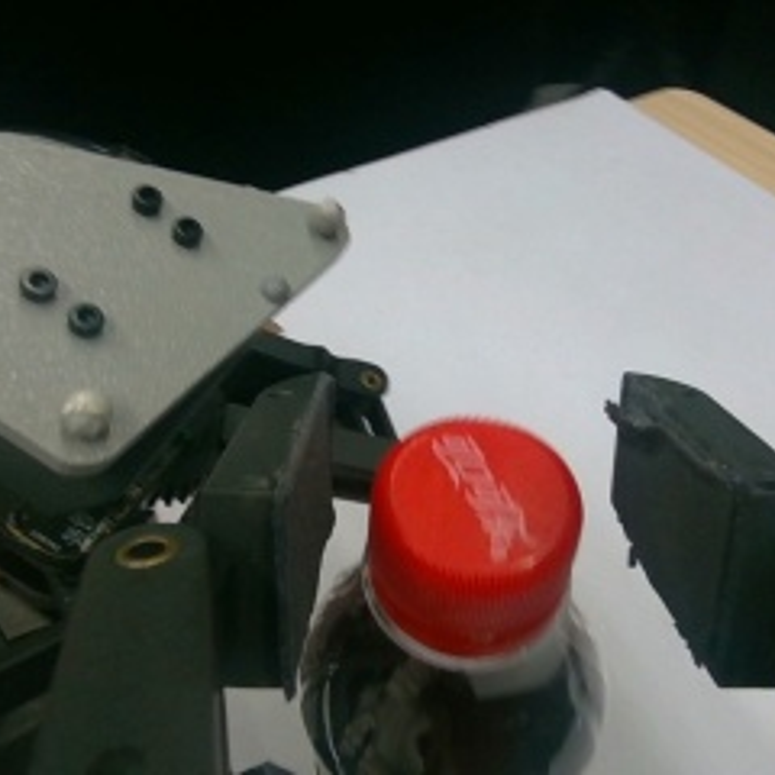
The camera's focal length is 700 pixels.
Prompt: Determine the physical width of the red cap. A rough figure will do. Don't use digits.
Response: Twenty-five millimetres

